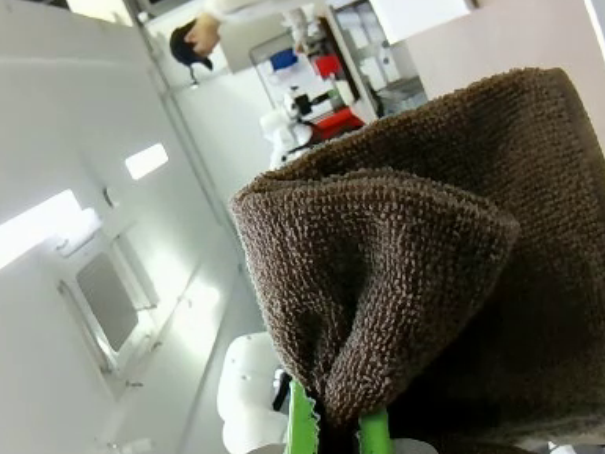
| camera distance the spot at pixel (161,146) minus the spot at pixel (46,74) | 1.53 m |
| the spot at pixel (258,73)/the spot at pixel (289,206) farther from lens | the spot at pixel (258,73) |
| measured distance the spot at pixel (289,206) to the spot at pixel (349,410) | 0.05 m |
| distance camera to the spot at pixel (8,369) | 2.08 m |
| Distance (the spot at pixel (258,73), the spot at pixel (8,369)) | 3.98 m |
| the spot at pixel (349,410) depth estimate | 0.12 m |
| camera depth of the spot at pixel (263,259) | 0.13 m |
